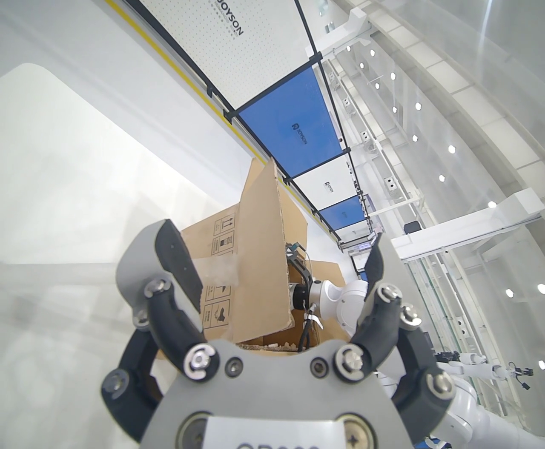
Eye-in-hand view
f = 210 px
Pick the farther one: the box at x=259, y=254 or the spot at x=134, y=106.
The spot at x=134, y=106.
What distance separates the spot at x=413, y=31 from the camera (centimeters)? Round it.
732 cm.
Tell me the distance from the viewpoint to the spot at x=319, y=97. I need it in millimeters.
2264 mm.
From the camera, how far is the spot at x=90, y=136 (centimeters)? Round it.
33 cm.
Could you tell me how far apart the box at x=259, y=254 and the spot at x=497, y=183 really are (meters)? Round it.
9.05 m.
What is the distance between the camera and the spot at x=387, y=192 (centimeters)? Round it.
780 cm.
